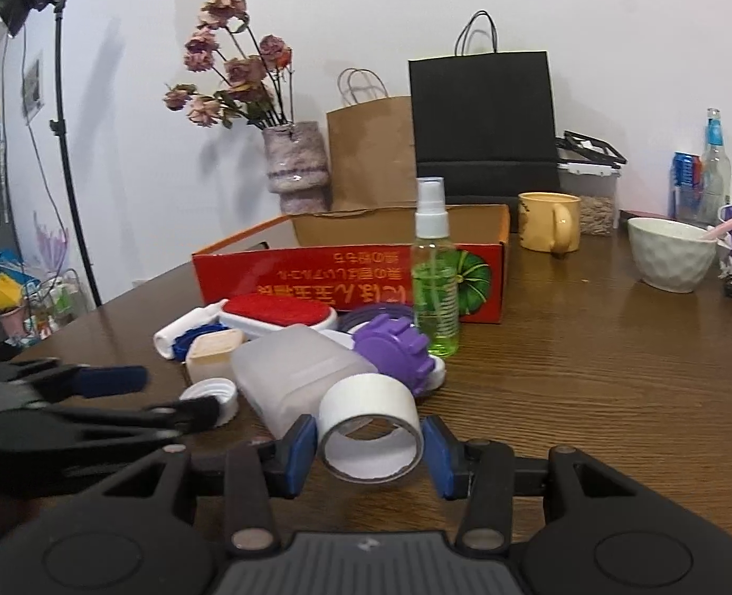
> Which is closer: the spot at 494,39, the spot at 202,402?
The spot at 202,402
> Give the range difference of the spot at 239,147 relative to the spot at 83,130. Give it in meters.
-0.26 m
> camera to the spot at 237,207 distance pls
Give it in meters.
1.03 m
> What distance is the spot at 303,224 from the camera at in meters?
0.61 m
